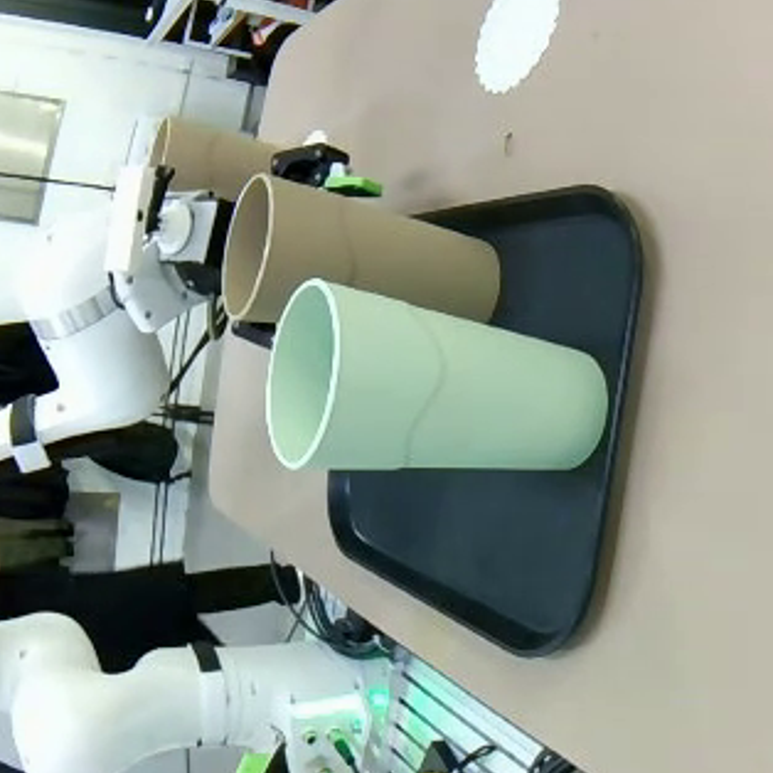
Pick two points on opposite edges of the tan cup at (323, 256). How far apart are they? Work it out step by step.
Actual span: about 17.1 cm
Opposite edges: (226, 244), (497, 278)
Span in pixels = sqrt((497 - 226)^2 + (278 - 244)^2) = 273 px
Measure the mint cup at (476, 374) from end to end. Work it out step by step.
Actual span: about 17.0 cm
Opposite edges: (269, 374), (601, 374)
Span in pixels = 601 - 269 = 332 px
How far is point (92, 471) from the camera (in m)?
3.942
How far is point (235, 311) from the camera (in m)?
0.510
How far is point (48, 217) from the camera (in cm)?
361.7
